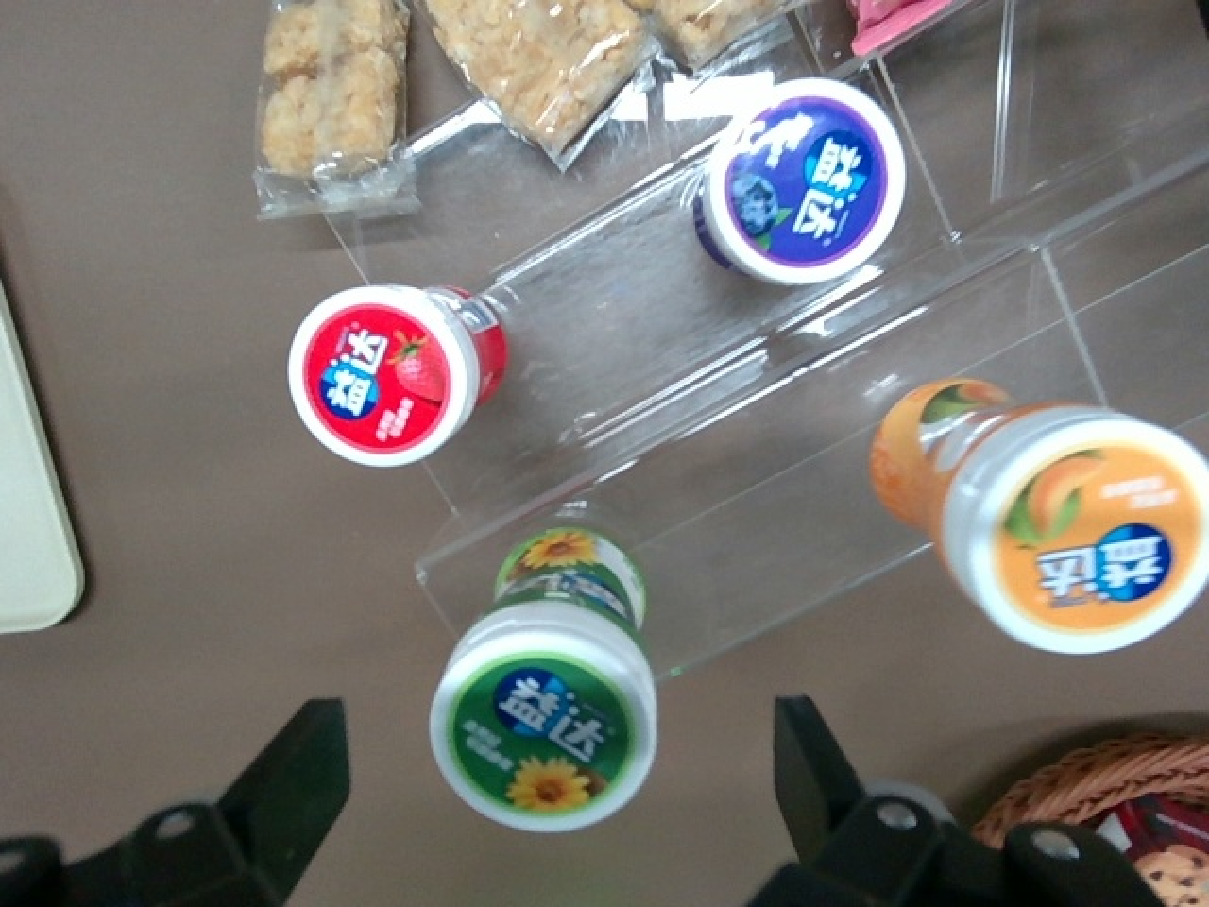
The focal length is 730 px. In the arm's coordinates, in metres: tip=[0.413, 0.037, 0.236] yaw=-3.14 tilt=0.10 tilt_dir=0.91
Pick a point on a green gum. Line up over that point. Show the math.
Green gum: pixel (544, 715)
Where the gripper would land: (574, 674)
Gap right in the image ≈ -0.007 m
Gap up in the image ≈ -0.011 m
Image right, in the arm's axes = (cos(yaw), sin(yaw)) = (cos(-3.14), sin(-3.14)) = (-1.000, -0.002)
Image up, in the arm's axes = (-sin(yaw), cos(yaw)) = (0.002, -1.000)
Move = gap right × image right + gap up × image up = -0.007 × (-1.000, -0.002) + (-0.011) × (0.002, -1.000) = (0.007, 0.011) m
New position = tip + move = (0.413, 0.037) + (0.007, 0.011) = (0.420, 0.048) m
Distance to move = √(0.007² + 0.011²) = 0.013 m
Lined up already (within 0.02 m)? 0.013 < 0.02, so yes
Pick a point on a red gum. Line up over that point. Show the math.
Red gum: pixel (388, 373)
Where the gripper would land: (574, 674)
Gap right in the image ≈ -0.061 m
Gap up in the image ≈ 0.064 m
Image right, in the arm's axes = (cos(yaw), sin(yaw)) = (cos(-3.14), sin(-3.14)) = (-1.000, -0.002)
Image up, in the arm's axes = (-sin(yaw), cos(yaw)) = (0.002, -1.000)
Move = gap right × image right + gap up × image up = -0.061 × (-1.000, -0.002) + 0.064 × (0.002, -1.000) = (0.061, -0.064) m
New position = tip + move = (0.413, 0.037) + (0.061, -0.064) = (0.474, -0.027) m
Distance to move = √(0.061² + (-0.064)²) = 0.088 m
Lined up already (within 0.02 m)? 0.088 ≥ 0.02, so no
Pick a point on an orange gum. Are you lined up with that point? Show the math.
Orange gum: pixel (1066, 520)
Where the gripper would land: (574, 674)
Gap right in the image ≈ 0.107 m
Gap up in the image ≈ 0.036 m
Image right, in the arm's axes = (cos(yaw), sin(yaw)) = (cos(-3.14), sin(-3.14)) = (-1.000, -0.002)
Image up, in the arm's axes = (-sin(yaw), cos(yaw)) = (0.002, -1.000)
Move = gap right × image right + gap up × image up = 0.107 × (-1.000, -0.002) + 0.036 × (0.002, -1.000) = (-0.107, -0.036) m
New position = tip + move = (0.413, 0.037) + (-0.107, -0.036) = (0.306, 0.001) m
Distance to move = √((-0.107)² + (-0.036)²) = 0.113 m
Lined up (within 0.02 m)? 0.113 ≥ 0.02, so no
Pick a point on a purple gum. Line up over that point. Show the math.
Purple gum: pixel (801, 180)
Where the gripper would land: (574, 674)
Gap right in the image ≈ 0.059 m
Gap up in the image ≈ 0.116 m
Image right, in the arm's axes = (cos(yaw), sin(yaw)) = (cos(-3.14), sin(-3.14)) = (-1.000, -0.002)
Image up, in the arm's axes = (-sin(yaw), cos(yaw)) = (0.002, -1.000)
Move = gap right × image right + gap up × image up = 0.059 × (-1.000, -0.002) + 0.116 × (0.002, -1.000) = (-0.059, -0.116) m
New position = tip + move = (0.413, 0.037) + (-0.059, -0.116) = (0.354, -0.079) m
Distance to move = √((-0.059)² + (-0.116)²) = 0.130 m
Lined up already (within 0.02 m)? 0.130 ≥ 0.02, so no
